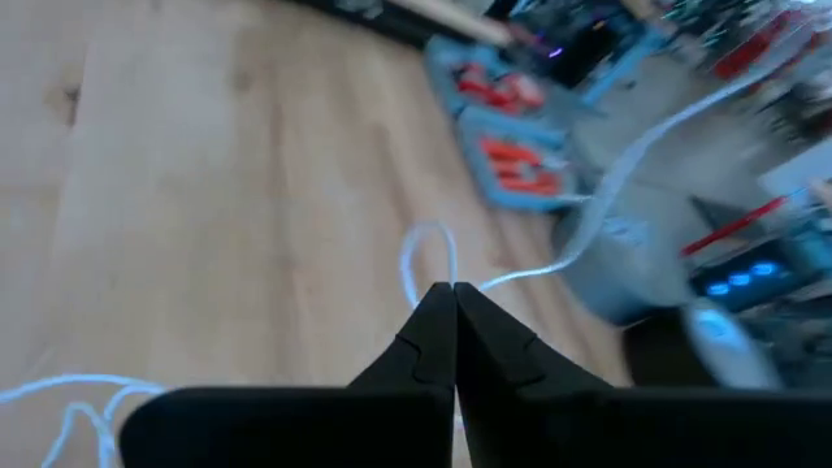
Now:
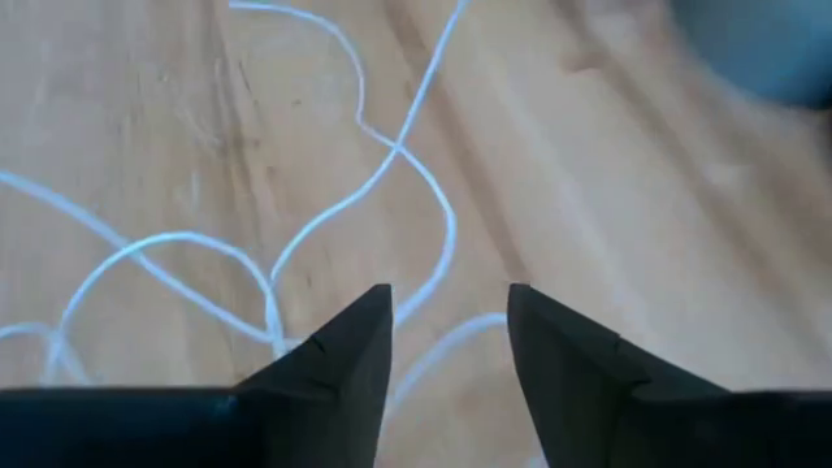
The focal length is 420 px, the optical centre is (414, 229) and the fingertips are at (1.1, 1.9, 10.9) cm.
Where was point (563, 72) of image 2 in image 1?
[488, 264]
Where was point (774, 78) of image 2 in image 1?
[598, 301]
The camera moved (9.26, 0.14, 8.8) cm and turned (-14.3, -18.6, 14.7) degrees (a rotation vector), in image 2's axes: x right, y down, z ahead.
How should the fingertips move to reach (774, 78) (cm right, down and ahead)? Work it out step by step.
Match in image 1: (598, 301)
Lens distortion: small
Corrected for the turn = (598, 301) rotated by (14.3, 18.6, -14.7) degrees = (797, 119)
Shift in y = 119 - 78 = 41 px
Pixels from centre = 119 - 229 = -110 px
Depth = (focal length * move down - pixels from centre * move ahead) / shift = (420 * 0.14 - (-110) * 8.8) / 41 = (58.8 - (-968)) / 41 = 1026.8 / 41 = 25.0 cm
Right of the camera: about 21.8 cm
Down from the camera: about -9.2 cm
Offset = (right, down, depth) - fingertips = (21.8, -9.2, 25.0) - (1.1, 1.9, 10.9) = (20.7, -11.1, 14.1) cm
Between the fingers? no
